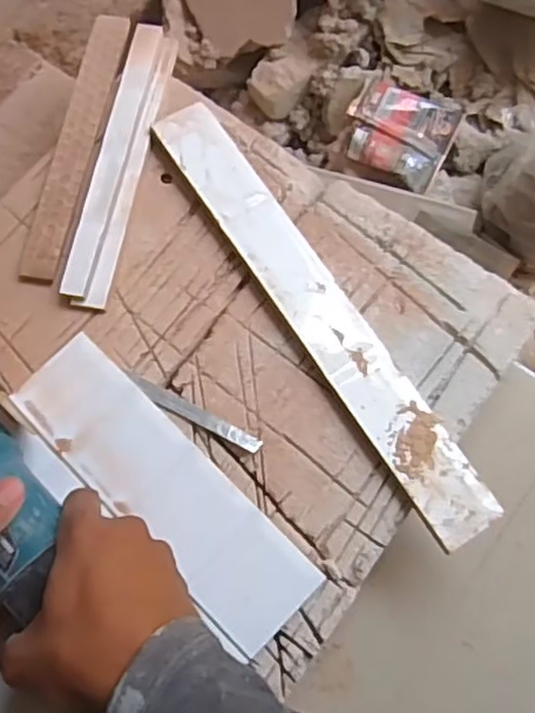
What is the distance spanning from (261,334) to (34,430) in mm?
174

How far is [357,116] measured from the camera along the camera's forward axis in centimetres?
67.2

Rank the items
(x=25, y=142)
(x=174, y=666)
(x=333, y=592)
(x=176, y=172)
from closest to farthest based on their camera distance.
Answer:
(x=174, y=666) < (x=333, y=592) < (x=176, y=172) < (x=25, y=142)

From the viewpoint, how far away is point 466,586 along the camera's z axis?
512 mm

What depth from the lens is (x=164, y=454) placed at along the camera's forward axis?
1.553 ft

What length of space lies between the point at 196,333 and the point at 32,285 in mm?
132

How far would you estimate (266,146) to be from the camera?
56.4 centimetres

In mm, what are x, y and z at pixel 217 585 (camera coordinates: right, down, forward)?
(-33, 152, 445)

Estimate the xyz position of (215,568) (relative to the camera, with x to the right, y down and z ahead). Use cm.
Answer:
(-3.5, 14.1, 44.8)

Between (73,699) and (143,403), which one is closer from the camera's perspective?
(73,699)

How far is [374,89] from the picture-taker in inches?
27.09

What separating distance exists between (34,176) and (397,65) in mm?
375

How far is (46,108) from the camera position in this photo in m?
0.673

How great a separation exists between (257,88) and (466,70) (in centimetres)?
21.6

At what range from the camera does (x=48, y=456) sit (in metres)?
0.474

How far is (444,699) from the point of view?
1.597ft

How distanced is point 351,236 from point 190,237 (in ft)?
0.412

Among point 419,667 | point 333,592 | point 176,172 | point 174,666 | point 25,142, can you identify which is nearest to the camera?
point 174,666

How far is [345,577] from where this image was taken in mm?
451

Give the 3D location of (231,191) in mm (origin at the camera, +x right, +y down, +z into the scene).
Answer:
(-28, -128, 536)

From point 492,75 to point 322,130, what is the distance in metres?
0.181

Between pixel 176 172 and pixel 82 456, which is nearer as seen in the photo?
pixel 82 456

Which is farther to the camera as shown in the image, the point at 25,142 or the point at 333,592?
the point at 25,142
